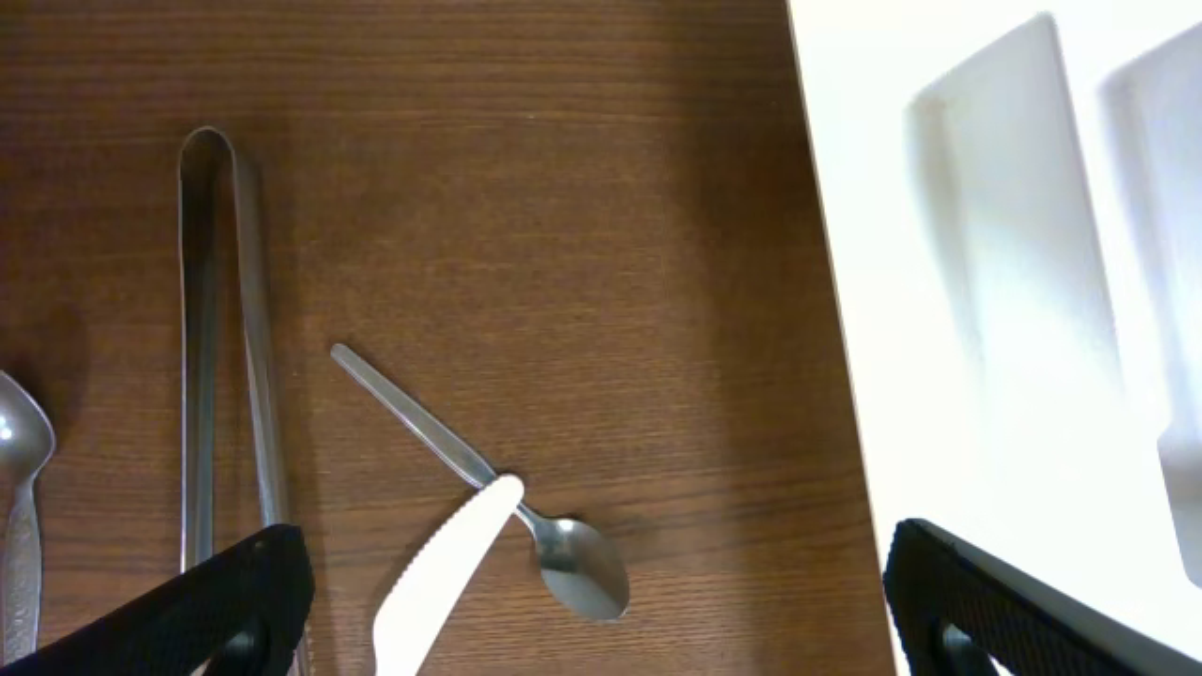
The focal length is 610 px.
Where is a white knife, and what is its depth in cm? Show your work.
Location: (416, 611)
Edge pixels: (415, 556), (465, 586)
Apparent size = sqrt((465 - 415)^2 + (586 - 556)^2) = 58 px
Actual size: about 2.1 cm
Depth = focal length * actual size / apparent size = 610 * 2.1 / 58 = 22.1 cm
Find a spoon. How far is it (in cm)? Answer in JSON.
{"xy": [586, 581], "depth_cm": 20.9}
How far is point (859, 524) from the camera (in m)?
0.233
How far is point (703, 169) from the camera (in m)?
0.242
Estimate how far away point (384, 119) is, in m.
0.236
